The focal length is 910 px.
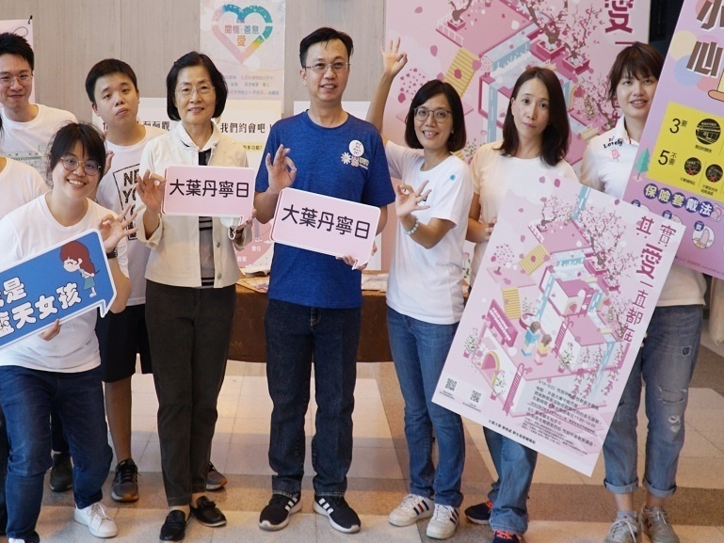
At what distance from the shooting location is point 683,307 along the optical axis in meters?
2.97

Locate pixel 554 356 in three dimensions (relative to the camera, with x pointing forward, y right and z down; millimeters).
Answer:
(2899, 601, 266)

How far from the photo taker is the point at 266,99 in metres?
5.71

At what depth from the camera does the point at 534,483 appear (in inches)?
147

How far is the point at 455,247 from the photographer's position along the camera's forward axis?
300cm

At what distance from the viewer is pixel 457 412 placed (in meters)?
3.03

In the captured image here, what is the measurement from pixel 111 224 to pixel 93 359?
43cm

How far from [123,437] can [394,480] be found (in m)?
1.09

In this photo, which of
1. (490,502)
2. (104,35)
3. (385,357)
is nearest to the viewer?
(490,502)

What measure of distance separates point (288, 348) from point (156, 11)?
10.9 ft

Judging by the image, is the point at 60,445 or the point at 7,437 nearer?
the point at 7,437

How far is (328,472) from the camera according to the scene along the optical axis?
3.22 metres

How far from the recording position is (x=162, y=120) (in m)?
5.61

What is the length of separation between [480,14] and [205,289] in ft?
11.2

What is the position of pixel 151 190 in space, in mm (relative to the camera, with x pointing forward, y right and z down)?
(2886, -675, -259)

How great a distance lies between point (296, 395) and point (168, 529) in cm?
62

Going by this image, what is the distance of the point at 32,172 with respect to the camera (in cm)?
292

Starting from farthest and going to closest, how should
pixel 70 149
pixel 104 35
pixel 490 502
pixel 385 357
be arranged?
1. pixel 104 35
2. pixel 385 357
3. pixel 490 502
4. pixel 70 149

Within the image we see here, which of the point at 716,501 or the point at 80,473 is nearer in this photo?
the point at 80,473

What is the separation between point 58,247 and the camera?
2611mm

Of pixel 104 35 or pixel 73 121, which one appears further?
pixel 104 35

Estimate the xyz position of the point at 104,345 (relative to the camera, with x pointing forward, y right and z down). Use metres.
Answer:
(3.33, -0.96, 0.28)

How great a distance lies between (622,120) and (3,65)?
216cm
